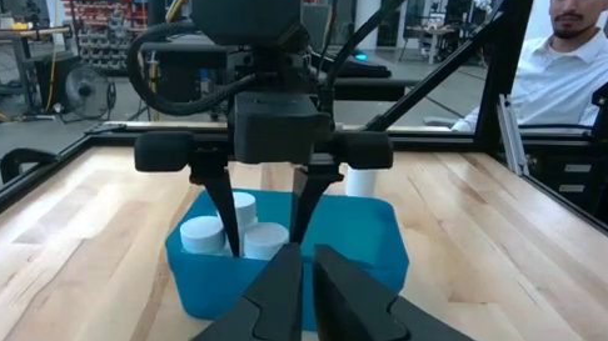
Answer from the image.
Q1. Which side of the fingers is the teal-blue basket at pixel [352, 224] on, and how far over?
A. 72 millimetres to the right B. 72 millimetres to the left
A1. A.

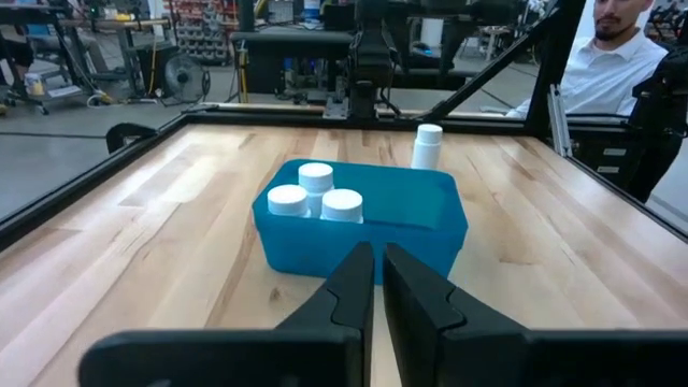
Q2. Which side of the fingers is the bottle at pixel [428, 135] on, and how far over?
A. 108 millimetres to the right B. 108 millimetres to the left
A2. A.

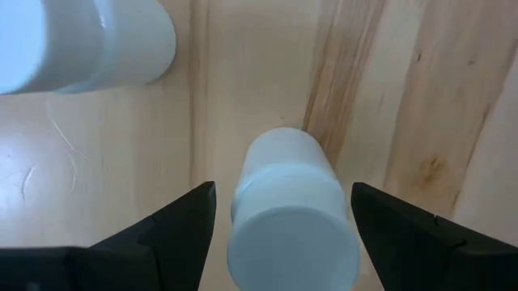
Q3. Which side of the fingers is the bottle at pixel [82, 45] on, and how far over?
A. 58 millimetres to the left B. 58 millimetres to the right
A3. A.

